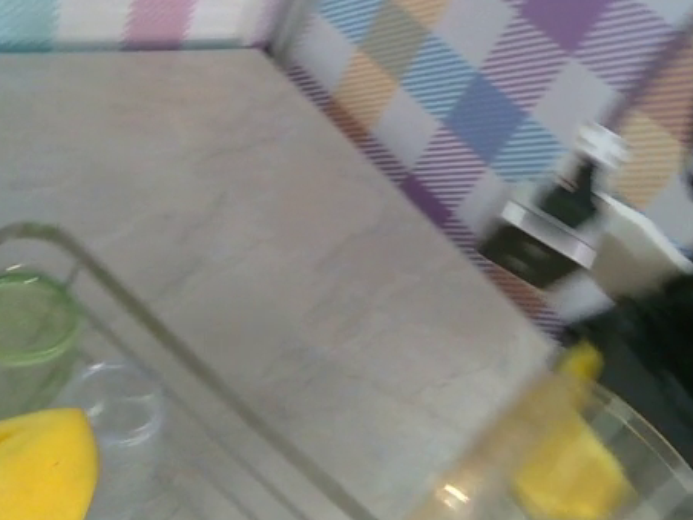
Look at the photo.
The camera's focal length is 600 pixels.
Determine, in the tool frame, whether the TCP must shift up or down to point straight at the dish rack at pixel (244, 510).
Down.
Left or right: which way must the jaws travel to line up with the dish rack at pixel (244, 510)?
Left.
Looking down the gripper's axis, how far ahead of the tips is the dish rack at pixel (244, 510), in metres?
0.207 metres.
